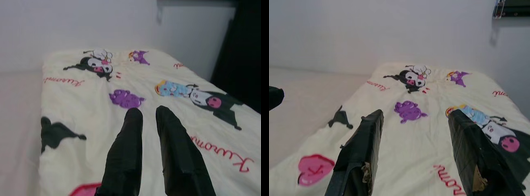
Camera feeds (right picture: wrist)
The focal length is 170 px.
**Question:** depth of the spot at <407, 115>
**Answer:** I'd estimate 20.8 inches.

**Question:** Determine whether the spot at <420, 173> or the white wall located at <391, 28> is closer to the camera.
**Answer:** Going with the spot at <420, 173>.

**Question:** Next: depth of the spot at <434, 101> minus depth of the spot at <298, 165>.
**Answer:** Around 11.4 inches deeper.

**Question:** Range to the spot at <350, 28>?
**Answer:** Around 35.1 inches.

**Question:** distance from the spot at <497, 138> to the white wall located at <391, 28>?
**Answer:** Best guess: 27.2 inches.

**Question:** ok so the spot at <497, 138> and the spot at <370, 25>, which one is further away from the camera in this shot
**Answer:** The spot at <370, 25> is the more distant one.

